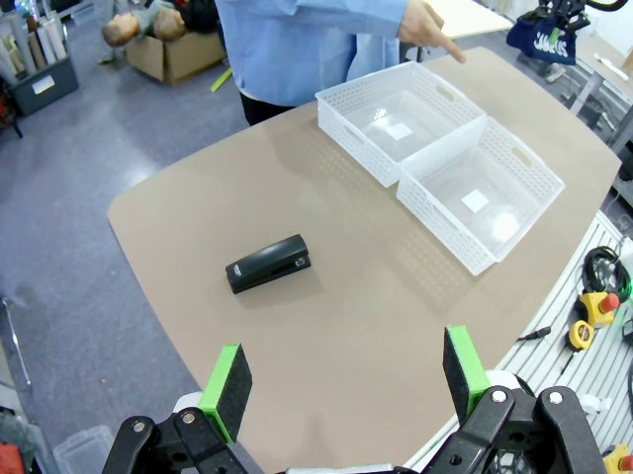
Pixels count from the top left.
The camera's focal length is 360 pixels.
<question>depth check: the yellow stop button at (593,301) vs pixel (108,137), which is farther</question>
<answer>Pixel (108,137).</answer>
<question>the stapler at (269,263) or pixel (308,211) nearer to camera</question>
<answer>The stapler at (269,263).</answer>
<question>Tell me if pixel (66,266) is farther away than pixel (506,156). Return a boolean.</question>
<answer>True</answer>
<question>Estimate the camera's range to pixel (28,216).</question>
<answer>153.3 cm.</answer>
